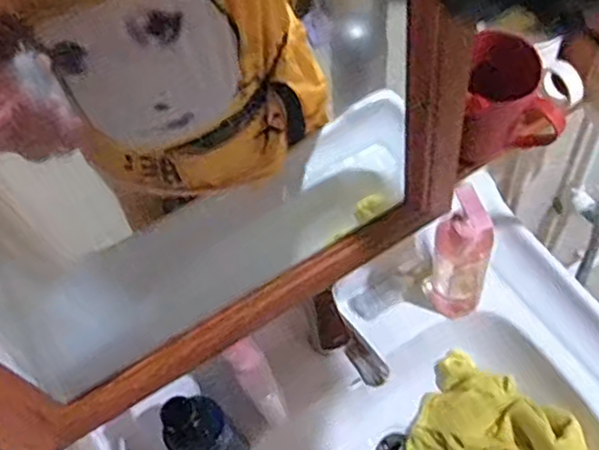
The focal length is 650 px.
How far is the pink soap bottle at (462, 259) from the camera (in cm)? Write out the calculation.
Edges: (473, 187), (442, 315)
Actual size ~ 16.1 cm
Size in the image = sqrt((473 - 442)**2 + (315 - 187)**2) = 132 px
Distance = focal length * actual size / size in the image = 650 * 16.1 / 132 = 79.3 cm
